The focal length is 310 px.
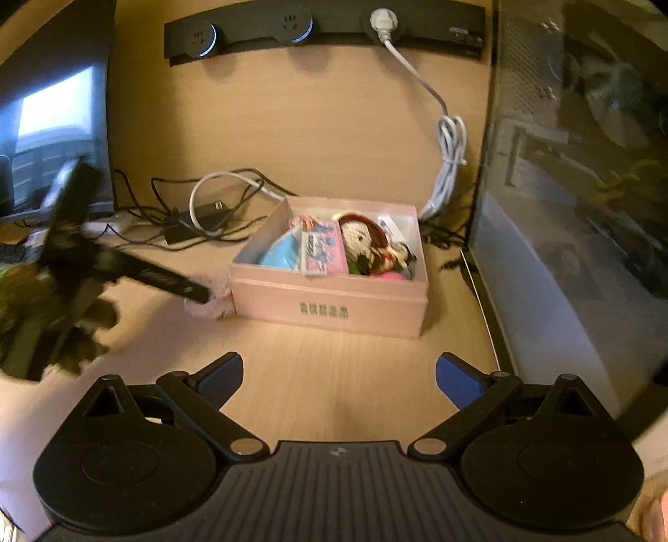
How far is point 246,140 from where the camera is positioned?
0.442 m

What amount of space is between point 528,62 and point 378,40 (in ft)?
0.620

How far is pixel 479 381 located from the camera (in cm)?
9.3

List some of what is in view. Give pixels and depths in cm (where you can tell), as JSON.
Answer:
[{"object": "socket strip", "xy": [326, 25], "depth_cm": 30.8}, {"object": "pink box", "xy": [329, 300], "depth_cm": 30.1}, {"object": "computer case", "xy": [585, 208], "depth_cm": 16.1}, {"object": "bundled white cord", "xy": [451, 166]}, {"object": "monitor", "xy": [54, 124]}, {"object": "wrapper", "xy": [210, 306]}]

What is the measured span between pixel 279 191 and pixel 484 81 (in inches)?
13.89

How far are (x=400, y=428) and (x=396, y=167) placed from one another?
0.354 metres

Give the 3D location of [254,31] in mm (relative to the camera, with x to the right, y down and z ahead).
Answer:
(-112, -352, 321)

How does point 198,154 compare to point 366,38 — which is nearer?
point 366,38

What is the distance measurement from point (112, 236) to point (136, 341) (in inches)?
13.11

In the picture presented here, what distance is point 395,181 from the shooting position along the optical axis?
17.61 inches

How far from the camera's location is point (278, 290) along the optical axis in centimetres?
30.8

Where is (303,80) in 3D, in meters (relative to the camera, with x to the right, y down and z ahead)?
(-0.046, -0.292, 0.380)

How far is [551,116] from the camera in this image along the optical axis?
18.9 centimetres

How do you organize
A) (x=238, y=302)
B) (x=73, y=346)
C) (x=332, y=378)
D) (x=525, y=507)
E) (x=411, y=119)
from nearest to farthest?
(x=525, y=507) < (x=73, y=346) < (x=332, y=378) < (x=238, y=302) < (x=411, y=119)

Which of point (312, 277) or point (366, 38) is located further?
point (366, 38)

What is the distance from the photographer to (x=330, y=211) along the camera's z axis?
0.447 meters

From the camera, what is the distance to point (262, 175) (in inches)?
18.27

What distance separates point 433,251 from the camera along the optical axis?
1.486 ft
